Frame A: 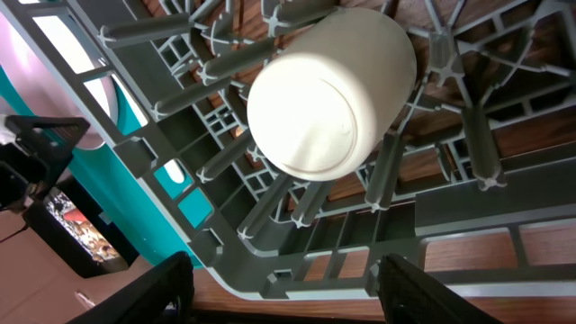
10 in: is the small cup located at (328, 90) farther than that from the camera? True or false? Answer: false
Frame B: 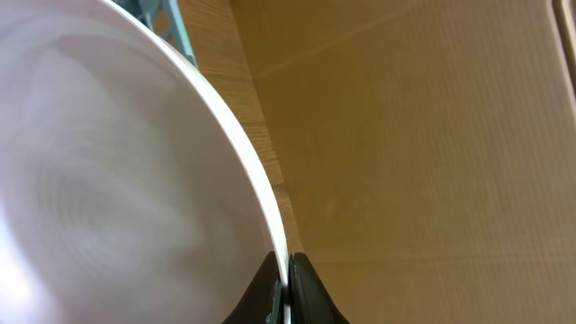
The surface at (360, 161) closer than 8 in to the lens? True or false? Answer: false
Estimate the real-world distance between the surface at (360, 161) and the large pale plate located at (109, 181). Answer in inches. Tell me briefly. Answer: The distance is about 16.4 in.
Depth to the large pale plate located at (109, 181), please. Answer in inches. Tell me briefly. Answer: About 4.5 in from the camera.
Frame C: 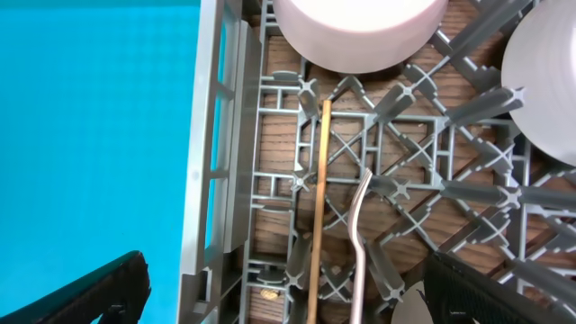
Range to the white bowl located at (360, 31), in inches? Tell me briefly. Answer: 6.2 in from the camera.
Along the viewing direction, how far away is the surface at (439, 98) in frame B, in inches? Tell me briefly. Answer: About 16.4 in.
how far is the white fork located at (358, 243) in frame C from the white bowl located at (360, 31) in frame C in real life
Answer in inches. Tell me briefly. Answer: Around 5.1 in, point to point.
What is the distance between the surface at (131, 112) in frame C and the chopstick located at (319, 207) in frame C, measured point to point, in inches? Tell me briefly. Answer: I get 7.8 in.
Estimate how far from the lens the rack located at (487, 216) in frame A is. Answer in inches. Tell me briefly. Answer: It's about 6.8 in away.
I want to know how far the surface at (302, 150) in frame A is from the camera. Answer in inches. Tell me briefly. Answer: I'd say 4.9 in.
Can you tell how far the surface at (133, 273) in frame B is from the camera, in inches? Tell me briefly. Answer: The camera is 5.0 in from the surface at (133, 273) in frame B.
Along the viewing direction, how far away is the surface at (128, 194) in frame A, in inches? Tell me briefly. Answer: It's about 17.7 in away.
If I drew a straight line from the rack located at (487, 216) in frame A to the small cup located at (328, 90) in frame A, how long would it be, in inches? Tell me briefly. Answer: Looks like 5.4 in.
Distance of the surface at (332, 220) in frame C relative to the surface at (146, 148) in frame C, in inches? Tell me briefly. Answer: I'd say 7.2 in.
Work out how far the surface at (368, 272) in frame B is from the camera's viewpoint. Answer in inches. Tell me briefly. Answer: Roughly 19.8 in.
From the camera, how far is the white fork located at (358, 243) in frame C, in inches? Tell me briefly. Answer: Its depth is about 7.5 in.
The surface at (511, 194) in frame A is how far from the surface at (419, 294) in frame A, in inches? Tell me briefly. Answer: Estimated: 5.9 in.
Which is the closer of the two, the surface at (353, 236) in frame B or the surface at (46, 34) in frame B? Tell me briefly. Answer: It looks like the surface at (46, 34) in frame B is nearer.
